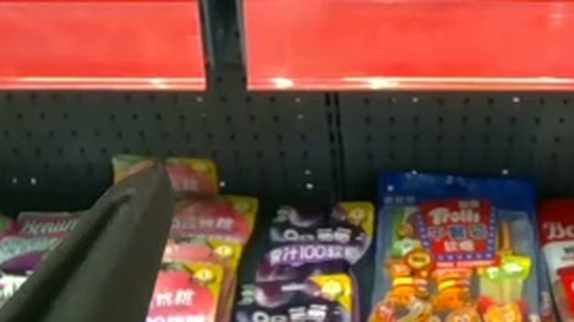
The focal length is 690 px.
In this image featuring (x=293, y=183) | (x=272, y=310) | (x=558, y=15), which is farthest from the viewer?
(x=293, y=183)

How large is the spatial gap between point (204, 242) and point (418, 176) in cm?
23.5

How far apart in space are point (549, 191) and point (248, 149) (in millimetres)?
340

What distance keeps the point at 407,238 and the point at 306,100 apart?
179mm

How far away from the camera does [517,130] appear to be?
0.720 meters

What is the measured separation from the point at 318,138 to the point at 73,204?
31.0 centimetres

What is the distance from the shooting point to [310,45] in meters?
0.293

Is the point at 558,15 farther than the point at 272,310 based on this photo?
No

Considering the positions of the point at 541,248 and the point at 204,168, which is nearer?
the point at 541,248

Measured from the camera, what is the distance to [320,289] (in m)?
0.673

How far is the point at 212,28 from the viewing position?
12.04 inches

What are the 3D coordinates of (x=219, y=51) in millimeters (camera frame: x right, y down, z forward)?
(-27, -46, 310)

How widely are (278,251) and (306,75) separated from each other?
0.443 m

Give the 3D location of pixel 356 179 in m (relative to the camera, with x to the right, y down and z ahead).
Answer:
(0.081, 0.021, 0.779)

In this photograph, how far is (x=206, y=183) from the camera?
802 millimetres

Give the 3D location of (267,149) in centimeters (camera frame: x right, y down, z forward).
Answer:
(-1.7, -1.1, 77.8)

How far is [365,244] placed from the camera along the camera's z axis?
27.59 inches

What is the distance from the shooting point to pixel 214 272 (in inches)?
26.70

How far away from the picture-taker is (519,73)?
0.920 feet

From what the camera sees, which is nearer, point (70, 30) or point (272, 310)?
point (70, 30)

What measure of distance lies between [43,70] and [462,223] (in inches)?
18.44

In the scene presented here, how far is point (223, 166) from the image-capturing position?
801 mm

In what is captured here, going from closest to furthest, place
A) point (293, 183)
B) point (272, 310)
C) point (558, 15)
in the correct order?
point (558, 15), point (272, 310), point (293, 183)
